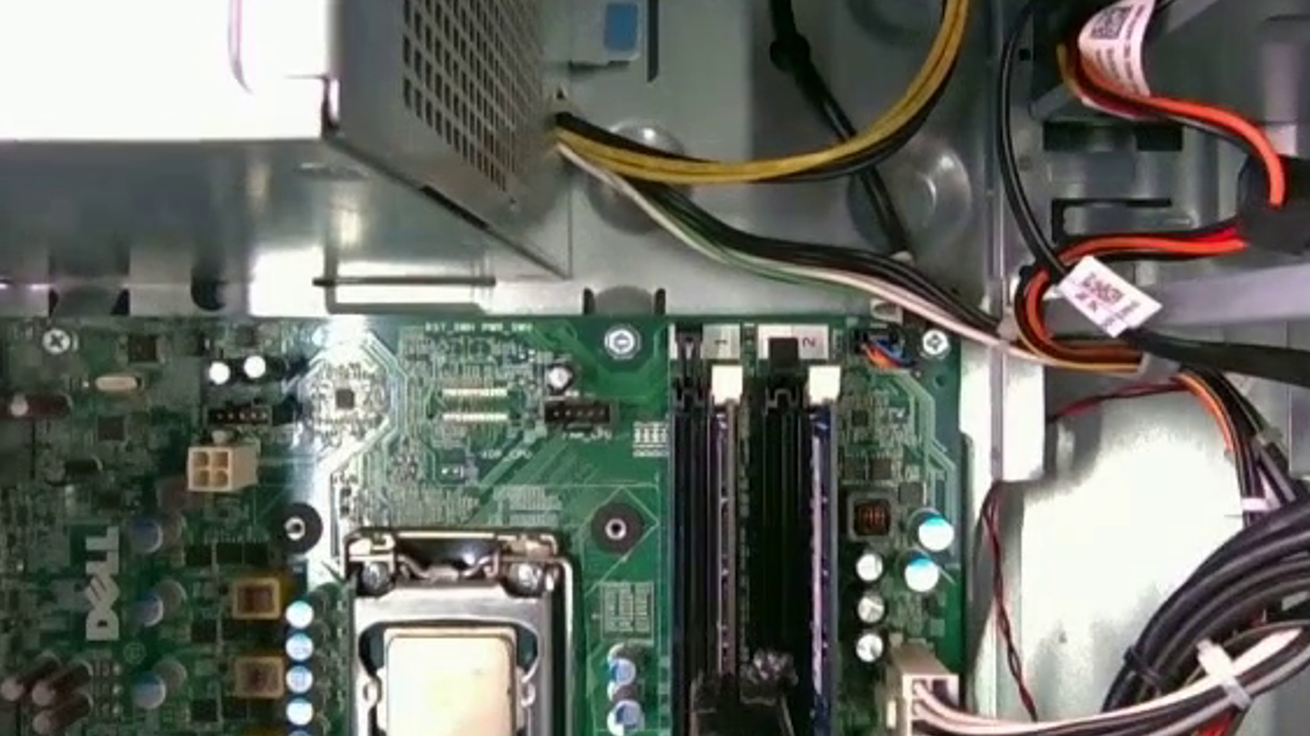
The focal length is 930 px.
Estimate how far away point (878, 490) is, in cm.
21.2
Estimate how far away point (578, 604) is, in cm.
21.3
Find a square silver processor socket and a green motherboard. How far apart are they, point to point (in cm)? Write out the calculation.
Square silver processor socket: pixel (447, 678), depth ~ 20.8 cm
Green motherboard: pixel (196, 513), depth ~ 21.4 cm
Difference in the image plane ~ 7.1 cm
Depth difference = 21.4 - 20.8 = 0.6 cm
Total distance = sqrt(difference in the image plane**2 + depth difference**2) = sqrt(7.1**2 + 0.6**2) = 7.1 cm
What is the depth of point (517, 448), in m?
0.214
